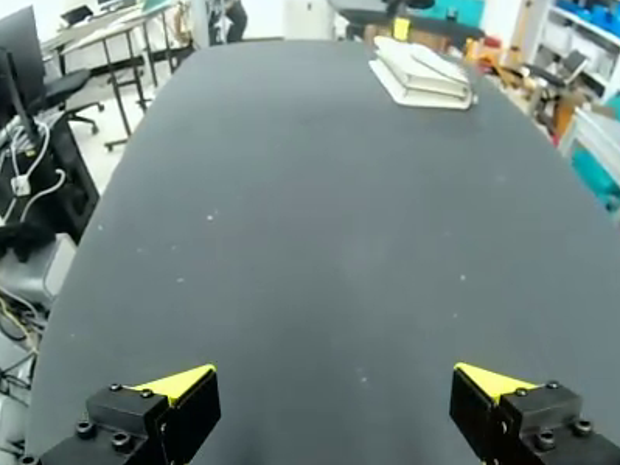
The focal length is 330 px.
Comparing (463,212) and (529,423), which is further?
(463,212)

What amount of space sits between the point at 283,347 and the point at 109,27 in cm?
205.4

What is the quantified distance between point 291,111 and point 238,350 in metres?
0.348

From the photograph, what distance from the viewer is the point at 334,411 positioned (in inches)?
7.51

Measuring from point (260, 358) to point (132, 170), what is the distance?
0.942ft

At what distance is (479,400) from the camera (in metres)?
0.084

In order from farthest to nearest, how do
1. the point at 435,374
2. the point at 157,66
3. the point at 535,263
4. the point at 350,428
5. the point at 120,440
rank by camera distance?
1. the point at 157,66
2. the point at 535,263
3. the point at 435,374
4. the point at 350,428
5. the point at 120,440

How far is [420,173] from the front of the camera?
361mm

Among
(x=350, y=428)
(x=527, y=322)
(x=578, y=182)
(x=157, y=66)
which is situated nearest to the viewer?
(x=350, y=428)

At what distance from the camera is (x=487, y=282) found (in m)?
0.260

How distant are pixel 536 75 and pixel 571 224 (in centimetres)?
183.1

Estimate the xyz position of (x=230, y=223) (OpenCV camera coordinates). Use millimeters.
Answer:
(-74, -9, 302)

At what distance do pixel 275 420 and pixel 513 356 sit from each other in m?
0.187

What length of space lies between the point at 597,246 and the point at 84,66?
4.155m

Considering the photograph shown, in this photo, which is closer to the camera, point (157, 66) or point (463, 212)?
point (463, 212)

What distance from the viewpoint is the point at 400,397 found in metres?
0.196

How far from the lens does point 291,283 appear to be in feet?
0.847

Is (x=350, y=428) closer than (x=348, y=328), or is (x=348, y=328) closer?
(x=350, y=428)

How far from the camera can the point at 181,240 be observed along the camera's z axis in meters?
0.287

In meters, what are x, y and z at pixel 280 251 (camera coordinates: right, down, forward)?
(-0.025, 0.016, 0.281)

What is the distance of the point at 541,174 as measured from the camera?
386 millimetres

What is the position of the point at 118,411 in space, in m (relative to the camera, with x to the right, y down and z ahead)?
(-0.048, 0.043, 0.063)

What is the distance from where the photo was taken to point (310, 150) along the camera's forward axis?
1.262 ft
